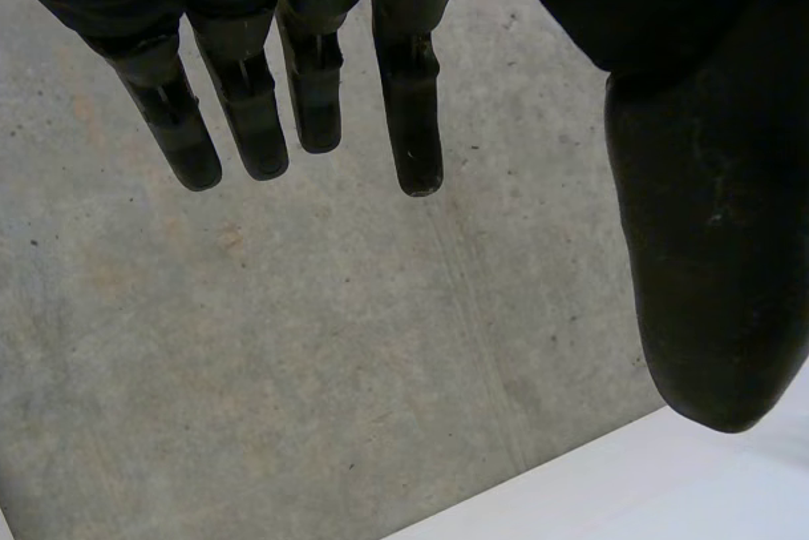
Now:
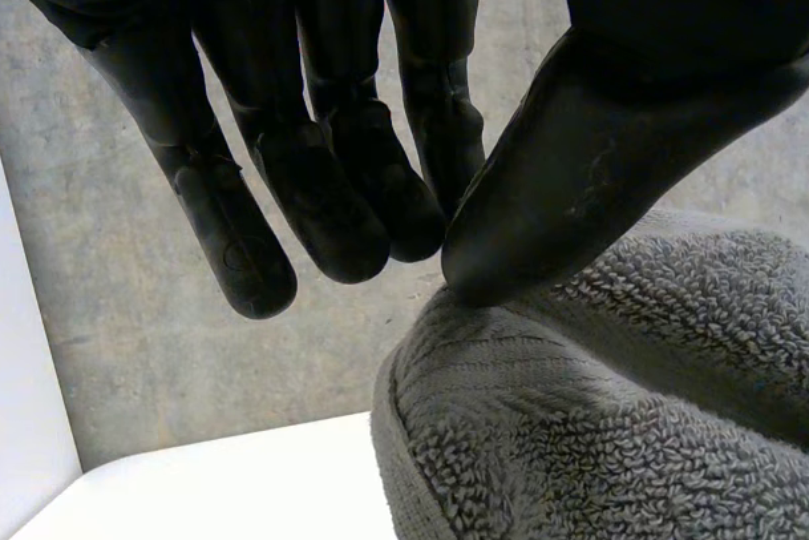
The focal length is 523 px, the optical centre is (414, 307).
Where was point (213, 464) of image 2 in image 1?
out of view
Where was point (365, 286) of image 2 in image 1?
[323, 441]
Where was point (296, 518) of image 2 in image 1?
out of view
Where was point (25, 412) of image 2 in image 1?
out of view
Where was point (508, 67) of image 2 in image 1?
[412, 223]
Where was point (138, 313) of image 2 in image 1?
[114, 516]
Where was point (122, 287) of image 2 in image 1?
[95, 496]
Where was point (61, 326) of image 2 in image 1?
out of view
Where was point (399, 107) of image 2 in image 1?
[323, 278]
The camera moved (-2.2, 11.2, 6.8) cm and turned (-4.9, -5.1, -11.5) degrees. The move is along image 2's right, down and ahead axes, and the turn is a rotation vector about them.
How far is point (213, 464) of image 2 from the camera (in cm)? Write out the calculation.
Match in image 1: out of view, so can't triangulate
Estimated depth ≈ 52.1 cm
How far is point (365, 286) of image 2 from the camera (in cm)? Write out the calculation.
Match in image 1: (323, 441)
Lens distortion: small
With the camera's turn undone = (323, 441) rotated by (4.9, 5.1, 11.5) degrees = (352, 378)
Disparity in y = 378 - 286 = 92 px
Pixels from centre = 378 - 307 = 71 px
Depth = (focal length * move down - pixels from centre * move ahead) / disparity = (523 * 11.2 - 71 * 6.8) / 92 = (5857.6 - 482.8) / 92 = 5374.8 / 92 = 58.4 cm
